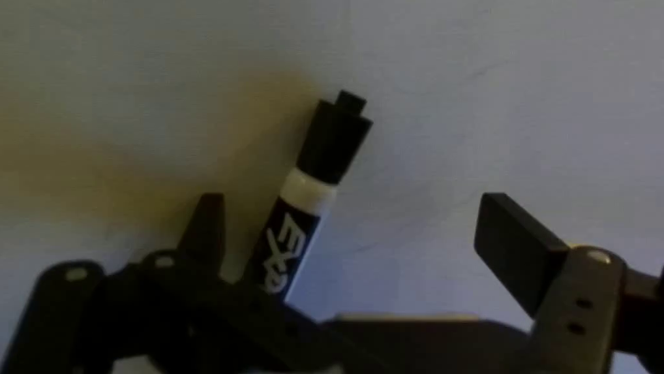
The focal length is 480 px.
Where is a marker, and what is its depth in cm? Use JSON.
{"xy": [338, 128], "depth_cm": 14.8}
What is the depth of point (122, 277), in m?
0.113
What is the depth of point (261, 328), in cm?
8.4
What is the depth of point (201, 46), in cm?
14.1
